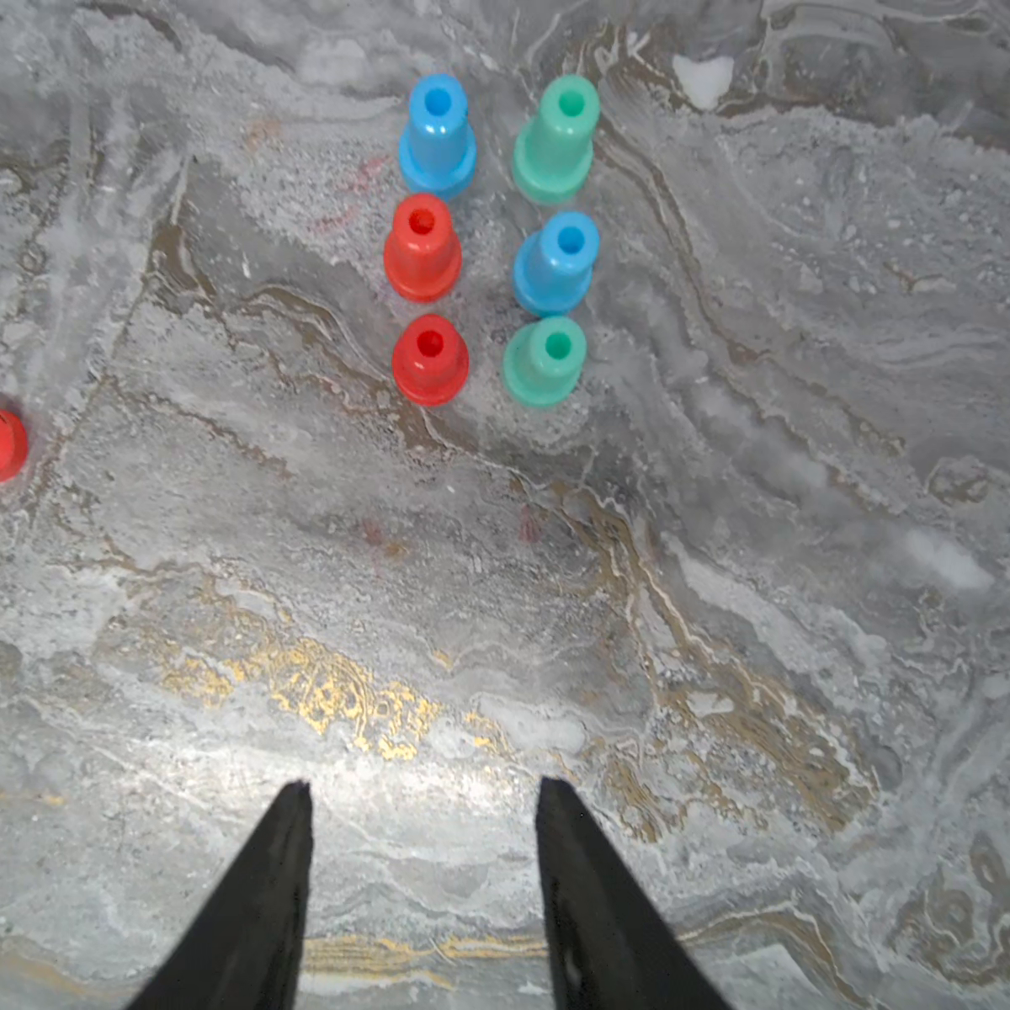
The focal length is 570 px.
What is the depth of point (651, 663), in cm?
20.0
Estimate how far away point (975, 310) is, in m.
0.199
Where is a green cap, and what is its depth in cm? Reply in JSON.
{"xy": [552, 156], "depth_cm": 17.6}
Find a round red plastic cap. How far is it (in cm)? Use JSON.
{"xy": [429, 355], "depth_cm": 17.4}
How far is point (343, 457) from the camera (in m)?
0.200
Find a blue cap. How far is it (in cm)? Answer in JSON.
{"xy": [440, 141], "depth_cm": 16.9}
